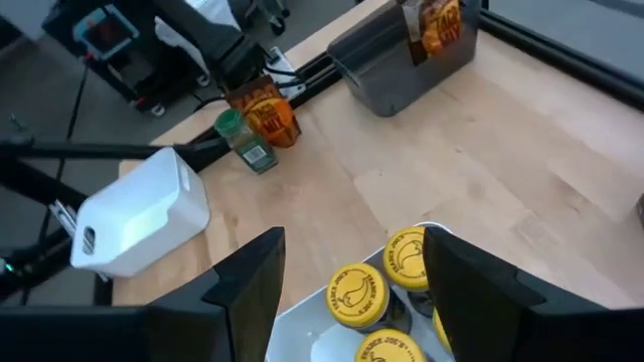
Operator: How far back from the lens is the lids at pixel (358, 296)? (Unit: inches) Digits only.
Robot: 9.8
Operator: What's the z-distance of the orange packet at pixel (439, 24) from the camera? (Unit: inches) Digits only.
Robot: 16.8
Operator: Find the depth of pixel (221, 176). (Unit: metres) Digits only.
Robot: 0.569
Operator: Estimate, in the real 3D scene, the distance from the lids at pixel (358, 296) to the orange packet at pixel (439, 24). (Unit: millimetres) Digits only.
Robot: 367
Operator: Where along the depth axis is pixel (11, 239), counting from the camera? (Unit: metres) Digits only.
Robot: 2.526
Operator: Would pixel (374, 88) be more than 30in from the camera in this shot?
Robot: No
